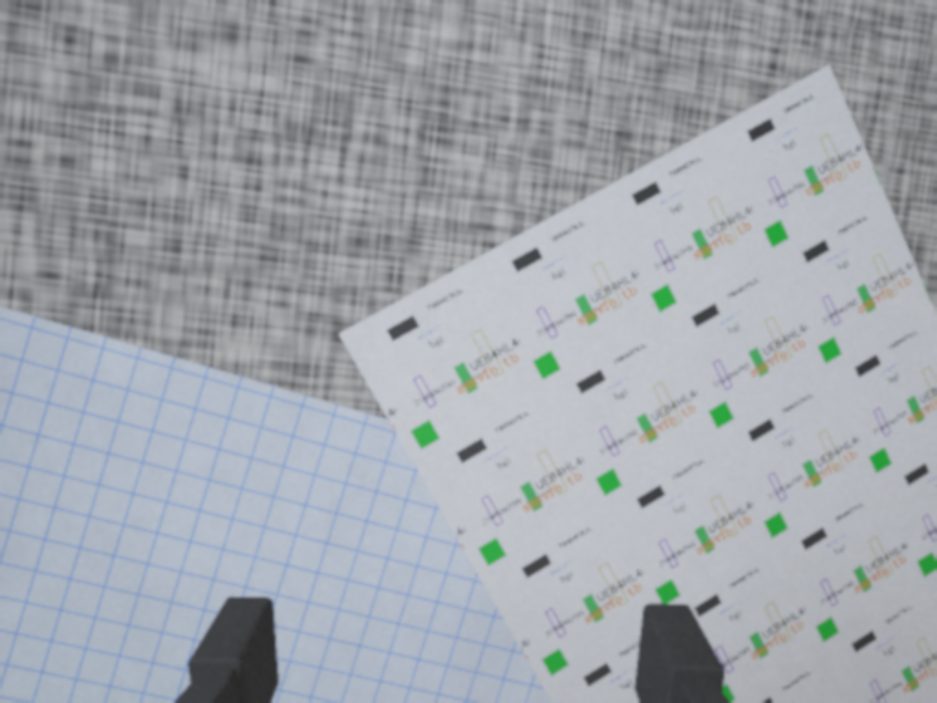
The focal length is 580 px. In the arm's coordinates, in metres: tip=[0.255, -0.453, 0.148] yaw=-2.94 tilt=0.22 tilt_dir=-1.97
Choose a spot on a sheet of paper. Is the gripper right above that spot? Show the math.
Sheet of paper: at (692, 418)
Where the gripper would land: (426, 488)
Offset right in the image ≈ 0.101 m
Offset up in the image ≈ 0.026 m
Image right, in the arm's axes = (cos(yaw), sin(yaw)) = (cos(-2.94), sin(-2.94)) = (-0.980, -0.200)
Image up, in the arm's axes = (-sin(yaw), cos(yaw)) = (0.200, -0.980)
Move = offset right × image right + offset up × image up = 0.101 × (-0.980, -0.200) + 0.026 × (0.200, -0.980) = (-0.094, -0.046) m
Goal = tip + move = (0.255, -0.453) + (-0.094, -0.046) = (0.161, -0.499) m
Distance to move = √((-0.094)² + (-0.046)²) = 0.105 m
Lined up (within 0.02 m)? 0.105 ≥ 0.02, so no
